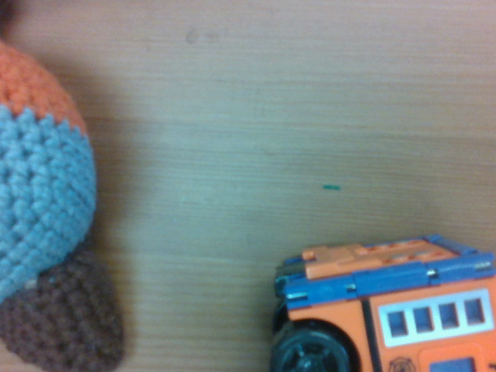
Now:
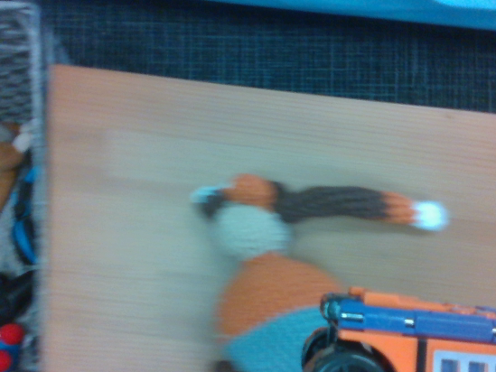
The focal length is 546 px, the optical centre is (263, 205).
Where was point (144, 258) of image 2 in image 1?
out of view
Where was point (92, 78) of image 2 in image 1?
out of view
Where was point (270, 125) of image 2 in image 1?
out of view
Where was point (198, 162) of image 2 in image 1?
out of view
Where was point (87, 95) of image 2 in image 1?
out of view
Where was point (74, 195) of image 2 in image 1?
out of view
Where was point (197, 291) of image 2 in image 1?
out of view
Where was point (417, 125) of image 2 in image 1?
out of view
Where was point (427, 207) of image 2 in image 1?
out of view
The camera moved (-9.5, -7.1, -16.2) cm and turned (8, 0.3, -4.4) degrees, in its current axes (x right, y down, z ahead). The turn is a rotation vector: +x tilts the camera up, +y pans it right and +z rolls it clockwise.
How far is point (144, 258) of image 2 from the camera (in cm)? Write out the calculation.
Match in image 1: out of view, so can't triangulate
Depth ≈ 34.2 cm
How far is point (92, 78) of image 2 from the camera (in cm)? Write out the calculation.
Match in image 1: out of view, so can't triangulate
Depth ≈ 35.0 cm
